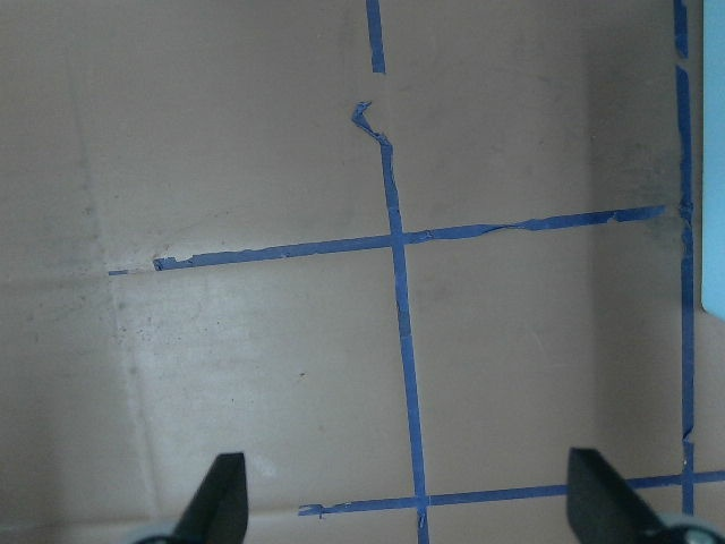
1. From the camera, how far is pixel x=651, y=354, in cm?
About 45.1 centimeters
2. Roughly how far is pixel x=670, y=126 from pixel x=651, y=354 in the actual scene, in cm?
About 19.1 centimeters
3. Estimate depth: pixel x=677, y=440. (in cm)
About 46.3 centimeters
